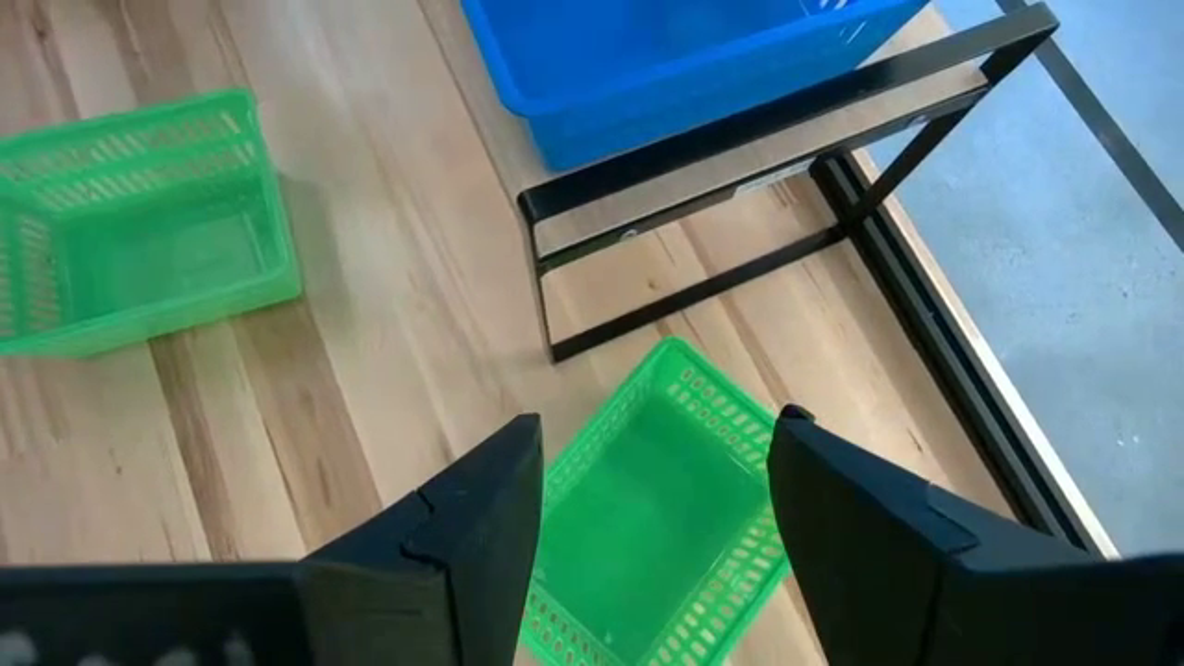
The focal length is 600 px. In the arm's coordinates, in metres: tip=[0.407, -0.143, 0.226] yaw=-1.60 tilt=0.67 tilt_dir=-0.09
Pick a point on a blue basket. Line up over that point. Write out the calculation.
Blue basket: pixel (581, 89)
Going straight down, the gripper lands at: (603, 498)
Gap right in the picture ~ -0.016 m
Gap up in the picture ~ 0.094 m
Picture right, in the arm's axes = (cos(yaw), sin(yaw)) = (cos(-1.60), sin(-1.60)) = (-0.029, -1.000)
Picture up, in the arm's axes = (-sin(yaw), cos(yaw)) = (1.000, -0.029)
Move = gap right * picture right + gap up * picture up = -0.016 * (-0.029, -1.000) + 0.094 * (1.000, -0.029) = (0.094, 0.013) m
Target = tip + move = (0.407, -0.143) + (0.094, 0.013) = (0.501, -0.130) m
Distance to move = sqrt(0.094**2 + 0.013**2) = 0.095 m
Lined up before moving (within 0.02 m)? 0.095 >= 0.02, so no
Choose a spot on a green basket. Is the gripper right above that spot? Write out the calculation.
Green basket: pixel (145, 237)
Going straight down, the gripper lands at: (603, 498)
Gap right in the picture ~ -0.274 m
Gap up in the picture ~ 0.147 m
Picture right, in the arm's axes = (cos(yaw), sin(yaw)) = (cos(-1.60), sin(-1.60)) = (-0.029, -1.000)
Picture up, in the arm's axes = (-sin(yaw), cos(yaw)) = (1.000, -0.029)
Move = gap right * picture right + gap up * picture up = -0.274 * (-0.029, -1.000) + 0.147 * (1.000, -0.029) = (0.155, 0.270) m
Target = tip + move = (0.407, -0.143) + (0.155, 0.270) = (0.562, 0.127) m
Distance to move = sqrt(0.155**2 + 0.270**2) = 0.311 m
Lined up (within 0.02 m)? 0.311 >= 0.02, so no
